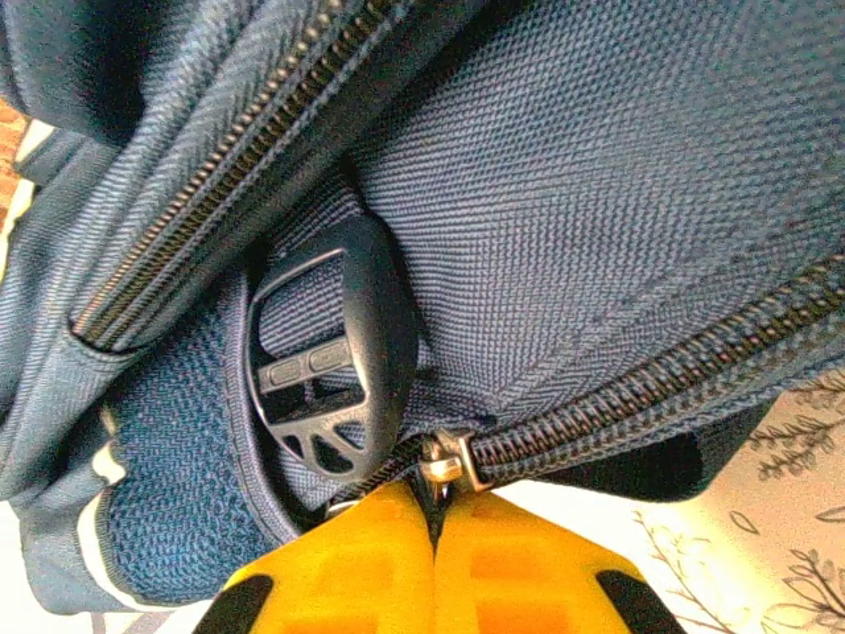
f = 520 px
Q: Moving from the smooth dark plastic buckle to the zip at (477,462), does the horizontal pixel coordinate increase?
A: yes
Q: A vertical partition drawn in the image halfway between the zip at (477,462) and the smooth dark plastic buckle splits the picture in two. Which part holds the zip at (477,462): left or right?
A: right
